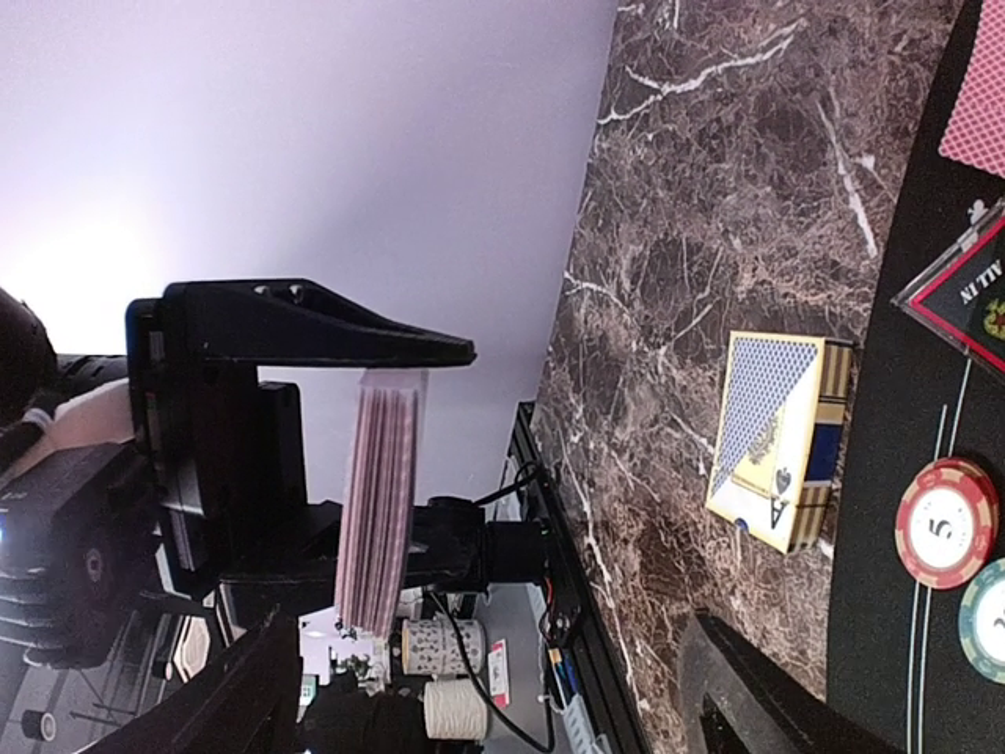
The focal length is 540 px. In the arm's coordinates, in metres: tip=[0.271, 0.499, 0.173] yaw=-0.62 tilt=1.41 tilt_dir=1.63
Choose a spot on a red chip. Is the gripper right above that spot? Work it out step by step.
Red chip: pixel (947, 514)
Spot straight below the gripper: (489, 650)
Offset right in the image ≈ 0.010 m
Offset up in the image ≈ 0.020 m
Image right, in the arm's axes = (cos(yaw), sin(yaw)) = (cos(-0.62), sin(-0.62)) = (0.814, -0.581)
Image up, in the arm's axes = (-sin(yaw), cos(yaw)) = (0.581, 0.814)
Move = offset right × image right + offset up × image up = 0.010 × (0.814, -0.581) + 0.020 × (0.581, 0.814) = (0.020, 0.010) m
Goal = tip + move = (0.271, 0.499) + (0.020, 0.010) = (0.291, 0.509) m
Distance to move = √(0.020² + 0.010²) = 0.022 m
Lined up (within 0.02 m)? 0.022 ≥ 0.02, so no
